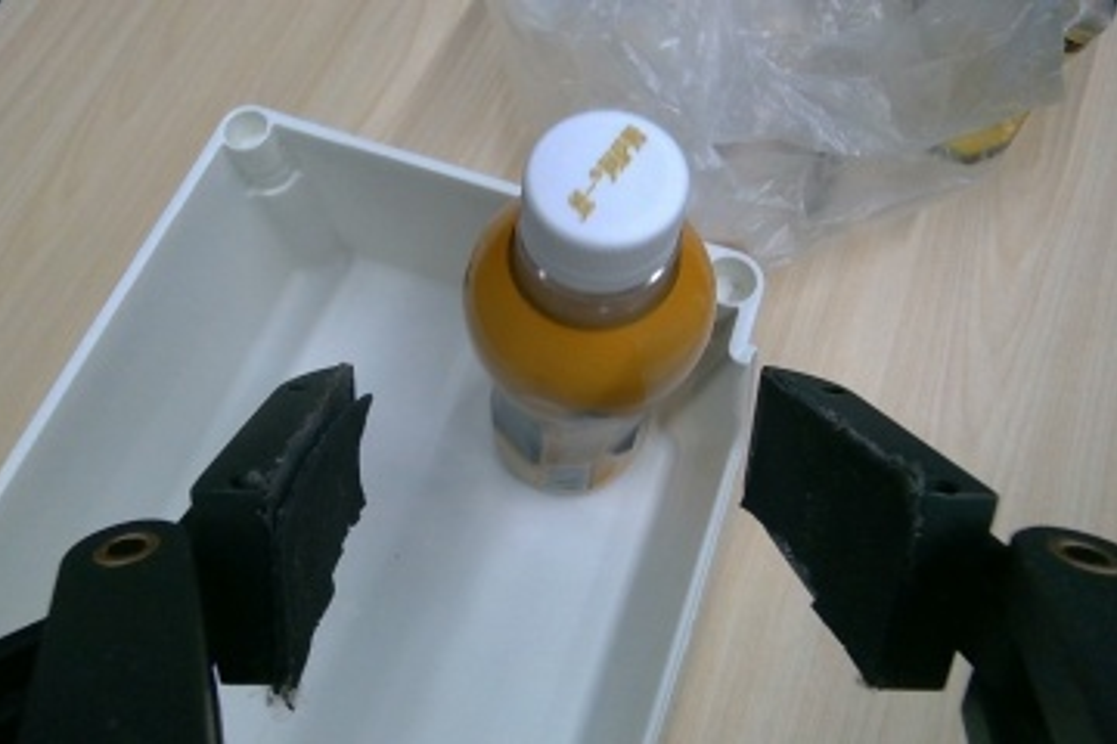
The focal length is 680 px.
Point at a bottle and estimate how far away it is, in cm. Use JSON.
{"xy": [591, 280], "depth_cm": 12.5}
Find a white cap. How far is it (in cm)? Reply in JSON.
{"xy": [609, 165], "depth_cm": 12.0}
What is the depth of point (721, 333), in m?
0.212
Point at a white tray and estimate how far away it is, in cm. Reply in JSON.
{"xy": [504, 637], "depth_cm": 25.1}
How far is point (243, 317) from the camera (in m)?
0.279
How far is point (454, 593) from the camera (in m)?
0.258
